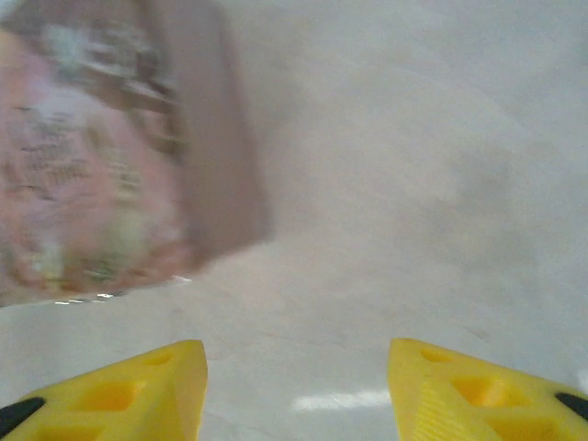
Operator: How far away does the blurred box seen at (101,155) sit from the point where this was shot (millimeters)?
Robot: About 192 mm from the camera.
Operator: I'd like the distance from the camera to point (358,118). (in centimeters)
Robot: Depth: 21.3 cm.
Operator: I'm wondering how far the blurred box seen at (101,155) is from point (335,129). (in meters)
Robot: 0.134 m or so.
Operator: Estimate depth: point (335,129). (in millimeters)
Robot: I'd say 220 mm.
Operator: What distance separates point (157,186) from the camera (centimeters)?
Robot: It's roughly 17.5 cm from the lens.
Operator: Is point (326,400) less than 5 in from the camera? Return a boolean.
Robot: False
